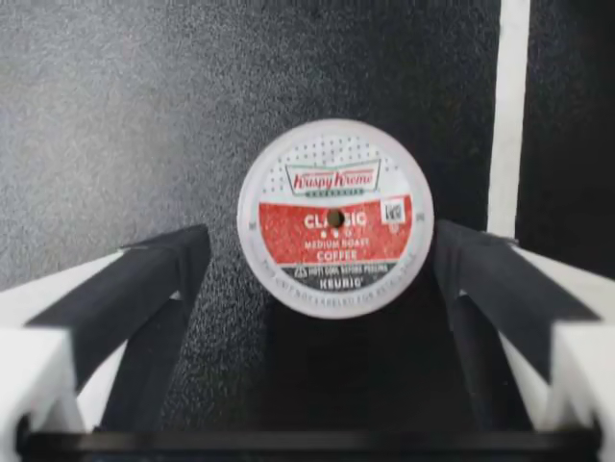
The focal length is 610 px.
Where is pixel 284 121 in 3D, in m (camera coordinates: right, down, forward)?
(-0.006, -0.038, 0.195)

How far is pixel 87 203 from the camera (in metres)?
0.198

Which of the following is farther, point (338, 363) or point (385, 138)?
point (338, 363)

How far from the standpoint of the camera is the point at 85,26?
20.0cm

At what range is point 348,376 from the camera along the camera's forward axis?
0.627ft

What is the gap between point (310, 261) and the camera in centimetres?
15.8

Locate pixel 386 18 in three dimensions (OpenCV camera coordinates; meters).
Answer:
(0.026, -0.070, 0.194)

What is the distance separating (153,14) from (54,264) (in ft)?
0.285

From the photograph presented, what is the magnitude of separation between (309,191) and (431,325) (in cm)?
6.3

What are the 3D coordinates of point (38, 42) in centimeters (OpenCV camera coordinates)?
(-8.7, -6.5, 20.0)

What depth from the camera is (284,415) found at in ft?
0.630

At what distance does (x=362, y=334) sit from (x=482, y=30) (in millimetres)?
103

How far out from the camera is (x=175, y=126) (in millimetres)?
197

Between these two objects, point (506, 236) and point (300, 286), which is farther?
point (506, 236)

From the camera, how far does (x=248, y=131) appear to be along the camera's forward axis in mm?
196

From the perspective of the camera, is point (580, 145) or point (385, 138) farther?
point (580, 145)

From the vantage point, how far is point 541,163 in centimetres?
19.0

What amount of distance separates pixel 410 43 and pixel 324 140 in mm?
57

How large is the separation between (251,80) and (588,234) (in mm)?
116

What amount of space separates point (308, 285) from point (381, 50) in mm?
84

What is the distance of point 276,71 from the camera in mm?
196
